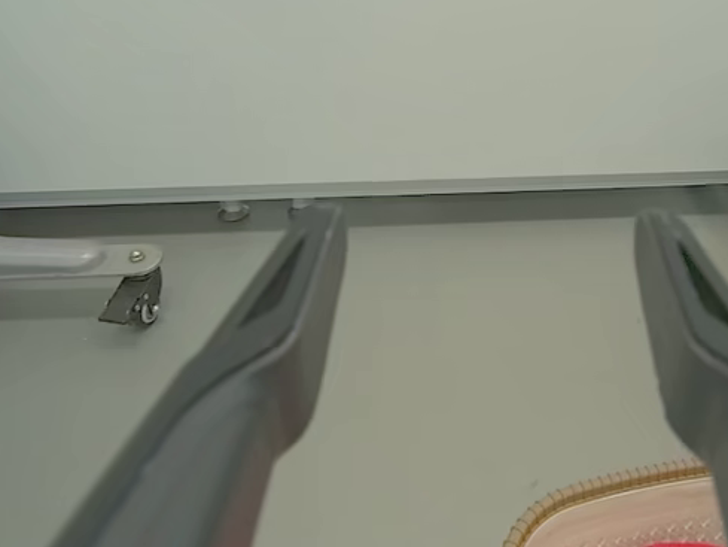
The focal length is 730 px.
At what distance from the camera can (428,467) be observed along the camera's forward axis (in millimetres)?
662

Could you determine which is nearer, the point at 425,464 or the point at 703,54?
the point at 425,464

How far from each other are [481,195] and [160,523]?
924 mm

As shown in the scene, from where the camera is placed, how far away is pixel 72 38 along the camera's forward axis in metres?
0.753

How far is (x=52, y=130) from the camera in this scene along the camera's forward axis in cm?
82.2

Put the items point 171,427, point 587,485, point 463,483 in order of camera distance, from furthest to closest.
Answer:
point 463,483, point 587,485, point 171,427

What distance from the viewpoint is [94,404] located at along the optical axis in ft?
2.436

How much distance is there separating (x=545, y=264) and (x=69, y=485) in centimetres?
53.2

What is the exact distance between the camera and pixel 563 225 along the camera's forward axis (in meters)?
0.905

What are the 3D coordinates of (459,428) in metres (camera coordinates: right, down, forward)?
(0.091, 0.143, 0.690)

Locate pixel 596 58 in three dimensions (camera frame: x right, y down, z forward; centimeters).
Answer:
(25.6, -23.6, 75.8)

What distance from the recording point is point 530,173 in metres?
0.854

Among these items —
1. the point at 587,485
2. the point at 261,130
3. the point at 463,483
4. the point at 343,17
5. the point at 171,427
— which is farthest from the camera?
the point at 261,130

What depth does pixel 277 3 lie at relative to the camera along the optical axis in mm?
726

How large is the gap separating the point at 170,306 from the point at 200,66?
10.34 inches

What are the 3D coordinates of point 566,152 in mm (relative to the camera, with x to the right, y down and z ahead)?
(241, -143, 835)

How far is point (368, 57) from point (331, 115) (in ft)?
0.264

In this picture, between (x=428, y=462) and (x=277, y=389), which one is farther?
(x=428, y=462)

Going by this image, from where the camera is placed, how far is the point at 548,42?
2.454ft

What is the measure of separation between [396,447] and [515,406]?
12.1 centimetres

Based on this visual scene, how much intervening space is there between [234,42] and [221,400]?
2.399 feet

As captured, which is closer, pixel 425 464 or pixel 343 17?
pixel 425 464

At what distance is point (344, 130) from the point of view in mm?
819
